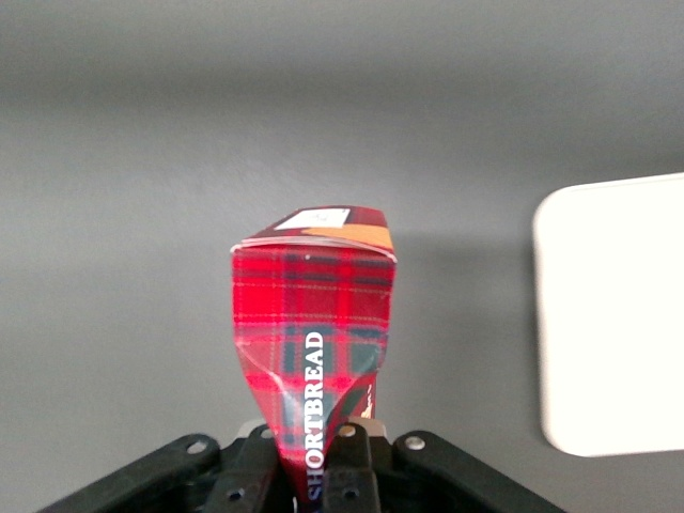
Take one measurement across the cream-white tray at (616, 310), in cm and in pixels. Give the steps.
Actual span ≈ 26.8 cm
Opposite edges: (608, 182), (608, 455)
Span in the image = 455 − 182 = 273 px
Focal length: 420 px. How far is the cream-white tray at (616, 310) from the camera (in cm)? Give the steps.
Depth = focal length × actual span ÷ span in the image = 420 × 26.8 ÷ 273 = 41.2 cm
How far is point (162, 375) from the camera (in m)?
0.425
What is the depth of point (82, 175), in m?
0.401
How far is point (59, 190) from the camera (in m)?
0.404
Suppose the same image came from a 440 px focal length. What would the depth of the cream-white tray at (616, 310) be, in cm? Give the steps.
Depth = focal length × actual span ÷ span in the image = 440 × 26.8 ÷ 273 = 43.2 cm
